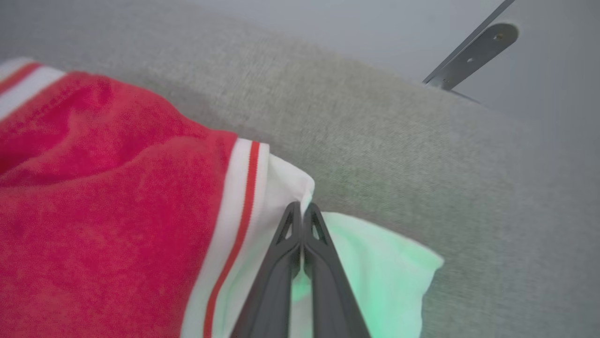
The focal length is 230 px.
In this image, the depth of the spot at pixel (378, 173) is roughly 143 millimeters.
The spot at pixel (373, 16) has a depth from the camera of 306 millimeters.
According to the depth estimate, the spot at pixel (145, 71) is 135 millimeters from the camera.
